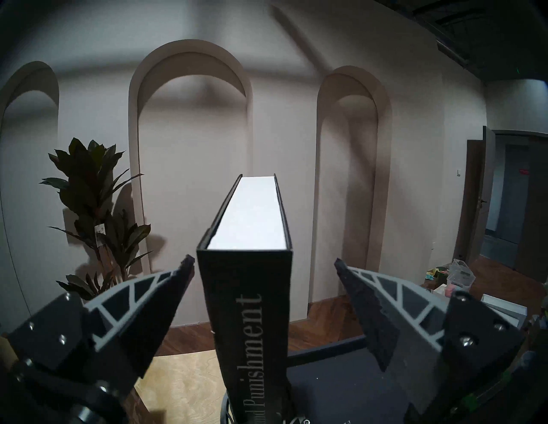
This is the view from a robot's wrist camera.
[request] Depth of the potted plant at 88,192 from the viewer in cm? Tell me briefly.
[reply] Close to 96 cm.
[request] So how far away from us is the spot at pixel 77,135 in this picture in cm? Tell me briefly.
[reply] Maybe 108 cm.
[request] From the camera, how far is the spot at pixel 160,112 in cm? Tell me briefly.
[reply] 138 cm or so.
